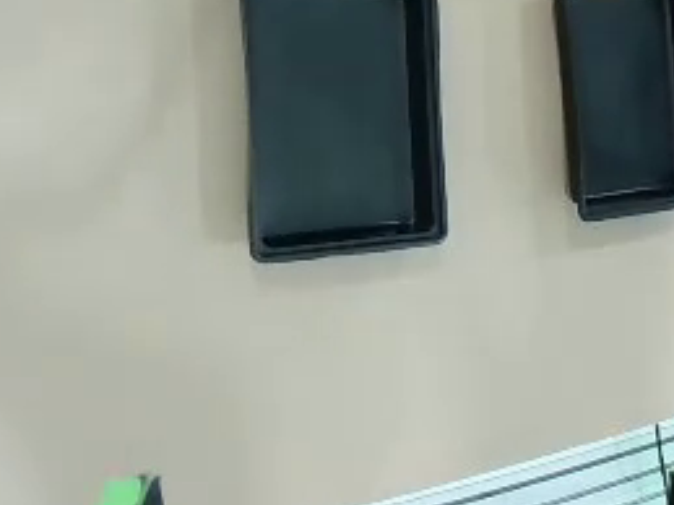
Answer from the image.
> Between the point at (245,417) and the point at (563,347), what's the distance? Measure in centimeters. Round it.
26
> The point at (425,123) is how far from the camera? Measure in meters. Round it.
0.63
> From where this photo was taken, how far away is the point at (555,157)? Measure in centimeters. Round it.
70
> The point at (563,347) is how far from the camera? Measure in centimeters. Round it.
72
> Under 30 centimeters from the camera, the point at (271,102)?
no
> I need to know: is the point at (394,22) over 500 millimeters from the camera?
yes
